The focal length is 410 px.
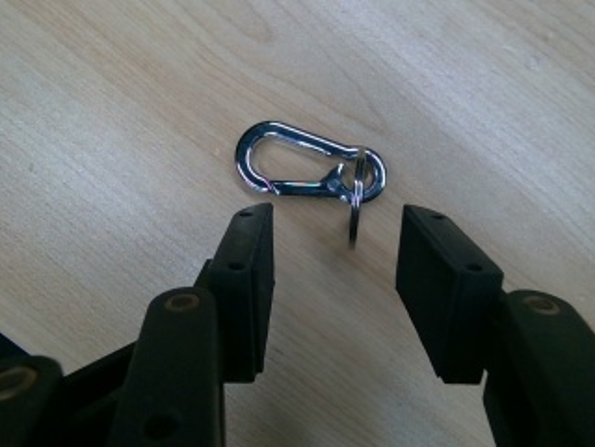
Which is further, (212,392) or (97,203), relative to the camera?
(97,203)

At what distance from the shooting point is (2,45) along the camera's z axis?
135mm

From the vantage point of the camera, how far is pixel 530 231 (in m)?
0.132

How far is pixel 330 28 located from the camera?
13.2 centimetres

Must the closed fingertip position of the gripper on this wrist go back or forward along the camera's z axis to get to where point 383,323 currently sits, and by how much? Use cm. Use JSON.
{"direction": "forward", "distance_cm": 2.3}

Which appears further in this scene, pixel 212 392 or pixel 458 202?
pixel 458 202

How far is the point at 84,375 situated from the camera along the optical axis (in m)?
0.065

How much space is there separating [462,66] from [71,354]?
0.162 m

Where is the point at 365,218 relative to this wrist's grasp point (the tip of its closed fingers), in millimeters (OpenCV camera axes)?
(12, -8, 21)

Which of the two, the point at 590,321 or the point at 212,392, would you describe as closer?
the point at 212,392

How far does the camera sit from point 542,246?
13.2 cm

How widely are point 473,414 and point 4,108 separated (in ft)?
0.617

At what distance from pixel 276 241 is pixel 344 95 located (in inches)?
2.08

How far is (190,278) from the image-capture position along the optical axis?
0.136m

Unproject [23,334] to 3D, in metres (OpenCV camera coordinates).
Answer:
(-0.093, 0.038, 0.138)

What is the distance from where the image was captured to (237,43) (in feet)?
0.435

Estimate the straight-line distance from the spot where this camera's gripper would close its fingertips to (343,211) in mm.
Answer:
24

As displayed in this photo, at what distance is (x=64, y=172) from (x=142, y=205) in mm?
29

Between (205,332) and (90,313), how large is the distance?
9.3 cm

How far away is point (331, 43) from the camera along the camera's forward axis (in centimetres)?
13.2

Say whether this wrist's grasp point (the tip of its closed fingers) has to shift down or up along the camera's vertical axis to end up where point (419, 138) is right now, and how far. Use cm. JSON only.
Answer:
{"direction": "up", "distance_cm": 3.4}

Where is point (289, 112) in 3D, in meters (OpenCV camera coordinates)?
(-0.003, -0.036, 0.133)

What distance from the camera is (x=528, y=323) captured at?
0.065 meters

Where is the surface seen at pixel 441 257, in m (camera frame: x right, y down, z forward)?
(0.028, 0.007, 0.078)
